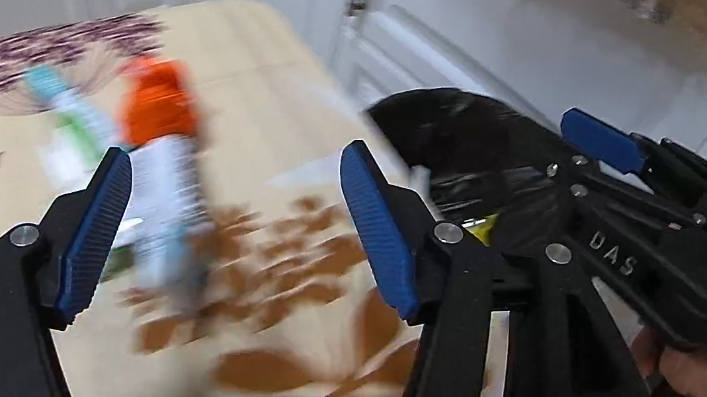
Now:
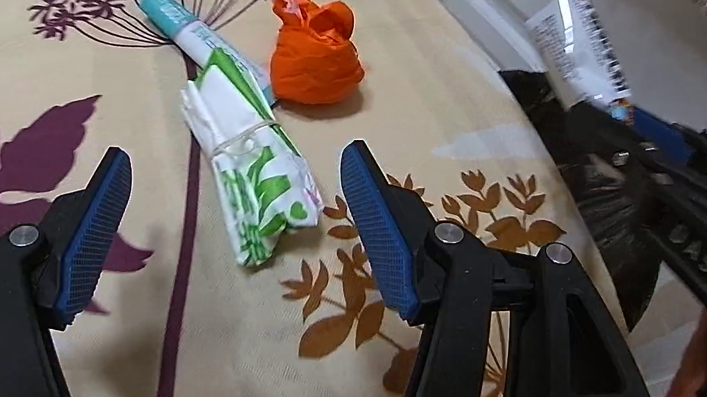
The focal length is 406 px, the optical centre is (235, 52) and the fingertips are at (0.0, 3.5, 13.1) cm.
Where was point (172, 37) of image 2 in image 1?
[49, 105]
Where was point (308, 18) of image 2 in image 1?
[143, 78]
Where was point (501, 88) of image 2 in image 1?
[353, 117]
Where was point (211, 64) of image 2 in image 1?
[64, 125]
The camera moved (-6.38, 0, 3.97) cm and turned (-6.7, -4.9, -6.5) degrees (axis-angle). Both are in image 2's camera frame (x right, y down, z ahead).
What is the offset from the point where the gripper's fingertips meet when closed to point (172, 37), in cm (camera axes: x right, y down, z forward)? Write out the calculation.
In image 1: (49, 105)
Lens distortion: too large to triangulate
Depth: about 20.4 cm
Right of the camera = (x - centre x) * depth / focal length = (172 - 235) * 20.4 / 406 = -3.2 cm
Down from the camera = (y - centre y) * depth / focal length = (37 - 52) * 20.4 / 406 = -0.8 cm
Offset = (right, down, depth) - fingertips = (-3.2, -0.8, 20.4) - (0.0, 3.5, 13.1) = (-3.2, -4.3, 7.3) cm
If I closed now, would that point be between the fingertips? no
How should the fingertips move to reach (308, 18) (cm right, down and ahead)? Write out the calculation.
In image 1: (143, 78)
Lens distortion: small
With the camera's turn undone = (143, 78) rotated by (6.7, 4.9, 6.5) degrees = (179, 22)
Parallax in x = 179 - 308 = -129 px
Pixels from centre = 179 - 235 = -56 px
Depth = (focal length * move right - pixels from centre * move ahead) / parallax = (406 * (-6.38) - (-56) * 3.97) / (-129) = (-2590.28 - (-222.32)) / (-129) = -2367.96 / (-129) = 18.4 cm
Right of the camera = (x - centre x) * depth / focal length = (308 - 235) * 18.4 / 406 = 3.3 cm
Down from the camera = (y - centre y) * depth / focal length = (18 - 52) * 18.4 / 406 = -1.5 cm
Offset = (right, down, depth) - fingertips = (3.3, -1.5, 18.4) - (0.0, 3.5, 13.1) = (3.3, -5.0, 5.3) cm
If I closed now, would that point be between the fingertips? no
